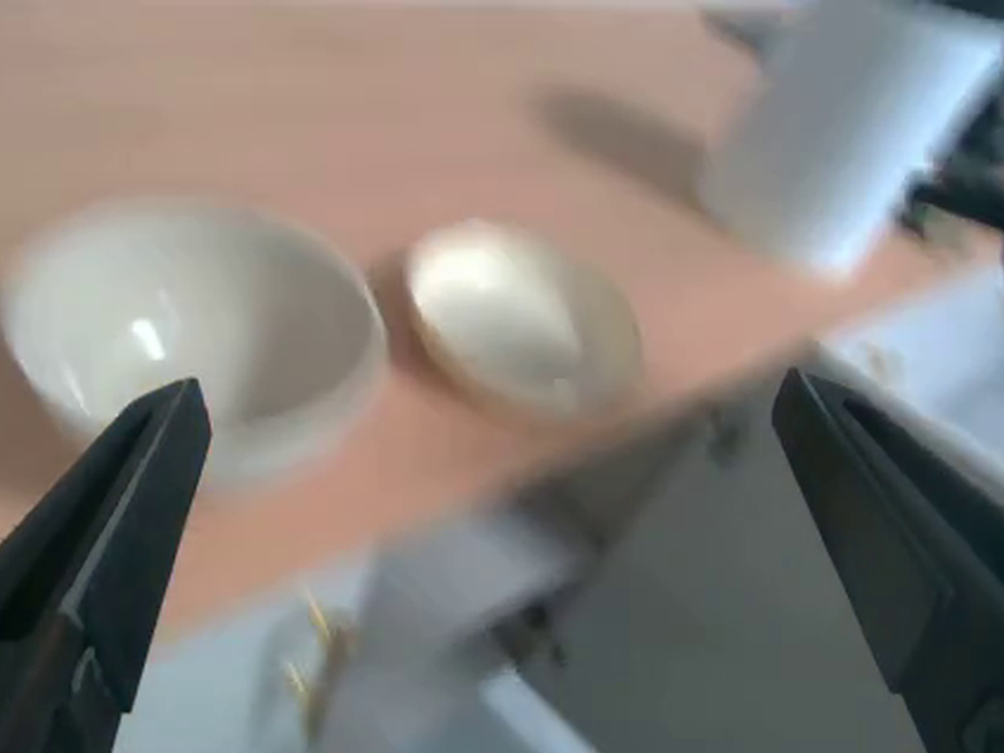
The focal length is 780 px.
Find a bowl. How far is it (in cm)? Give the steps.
Position in the image: (526, 323)
Endpoints: (408, 265), (639, 380)
Span in the image = √((639 - 408)² + (380 - 265)²) = 258 px
Real span ≈ 15.0 cm
Depth = focal length × real span / span in the image = 780 × 15.0 / 258 = 45.3 cm
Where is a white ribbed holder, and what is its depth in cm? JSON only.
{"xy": [884, 72], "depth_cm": 50.5}
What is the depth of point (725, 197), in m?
0.61
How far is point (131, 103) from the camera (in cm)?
49.4
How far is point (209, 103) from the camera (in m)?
0.52
